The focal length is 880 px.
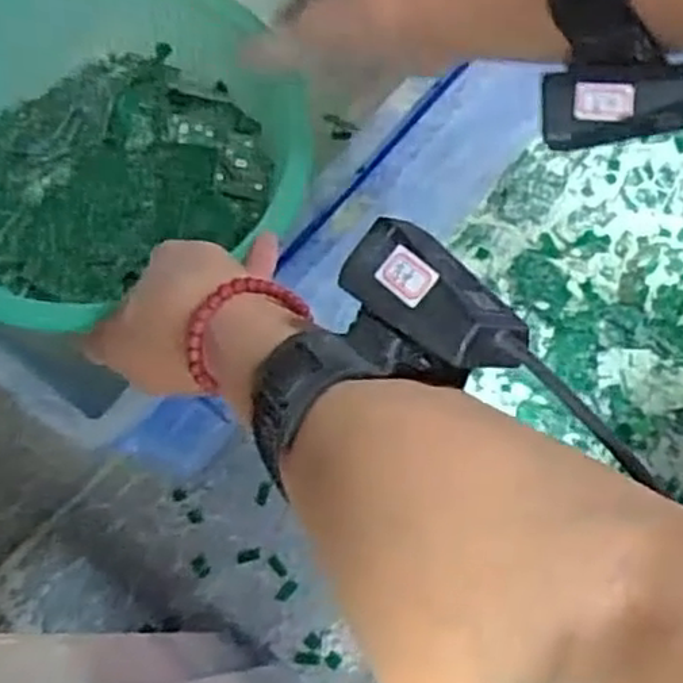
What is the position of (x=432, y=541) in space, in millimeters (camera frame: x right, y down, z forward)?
(23, 49, 215)

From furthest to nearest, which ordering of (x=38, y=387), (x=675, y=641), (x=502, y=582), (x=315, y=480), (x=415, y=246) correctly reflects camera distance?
(x=38, y=387)
(x=415, y=246)
(x=315, y=480)
(x=502, y=582)
(x=675, y=641)

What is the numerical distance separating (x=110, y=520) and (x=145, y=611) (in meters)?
0.07

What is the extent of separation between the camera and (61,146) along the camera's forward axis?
0.54m

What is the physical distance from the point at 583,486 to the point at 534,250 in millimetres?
474

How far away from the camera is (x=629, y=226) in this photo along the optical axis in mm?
674

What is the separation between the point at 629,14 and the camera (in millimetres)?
363

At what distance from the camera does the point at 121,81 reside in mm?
567

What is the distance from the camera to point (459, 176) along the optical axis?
0.63 m

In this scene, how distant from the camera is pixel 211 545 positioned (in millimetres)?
658

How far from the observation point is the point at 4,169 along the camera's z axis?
1.796 ft

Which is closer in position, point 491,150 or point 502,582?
point 502,582

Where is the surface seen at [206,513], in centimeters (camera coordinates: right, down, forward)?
(-9.7, 12.6, 66.7)

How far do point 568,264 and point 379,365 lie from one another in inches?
15.86

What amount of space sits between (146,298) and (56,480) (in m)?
0.34

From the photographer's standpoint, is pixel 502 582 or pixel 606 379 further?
pixel 606 379

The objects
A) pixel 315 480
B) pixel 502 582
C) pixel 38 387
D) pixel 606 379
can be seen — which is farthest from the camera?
pixel 606 379

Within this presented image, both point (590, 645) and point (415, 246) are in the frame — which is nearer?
point (590, 645)

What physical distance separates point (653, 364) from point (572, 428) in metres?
0.07

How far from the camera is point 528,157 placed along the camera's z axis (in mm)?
701

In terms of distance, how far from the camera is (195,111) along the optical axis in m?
0.53

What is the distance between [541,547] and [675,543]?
0.103 ft

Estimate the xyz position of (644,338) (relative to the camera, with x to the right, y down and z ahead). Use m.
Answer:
(0.223, -0.002, 0.623)
